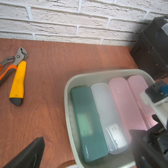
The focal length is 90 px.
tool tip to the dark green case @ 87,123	19 centimeters
